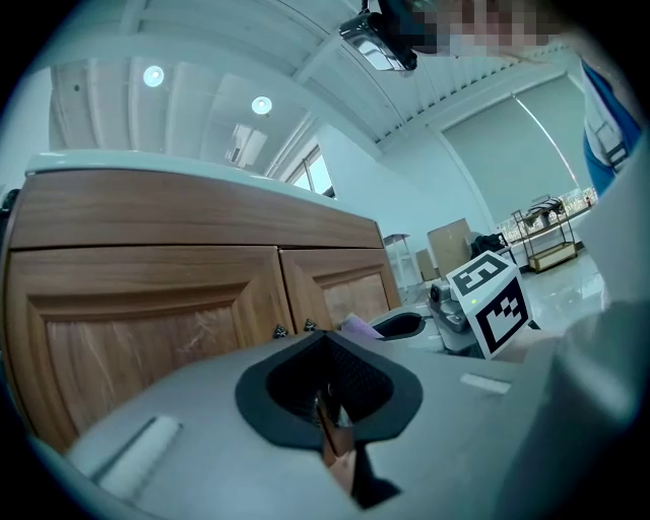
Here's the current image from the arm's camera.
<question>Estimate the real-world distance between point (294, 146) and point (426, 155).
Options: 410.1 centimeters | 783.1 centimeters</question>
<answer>410.1 centimeters</answer>
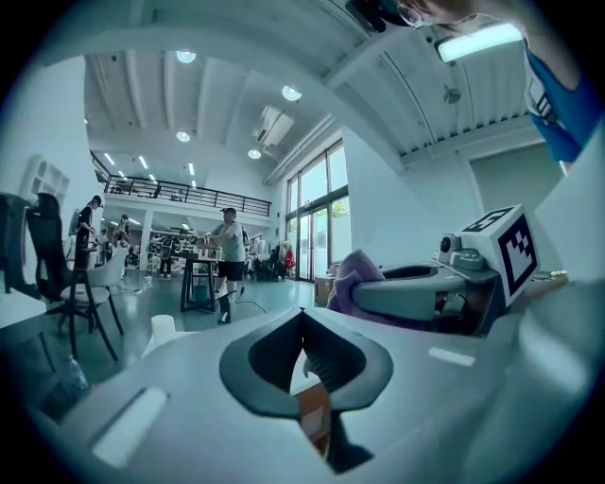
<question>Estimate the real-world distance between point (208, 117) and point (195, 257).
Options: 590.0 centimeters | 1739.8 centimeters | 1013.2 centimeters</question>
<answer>590.0 centimeters</answer>
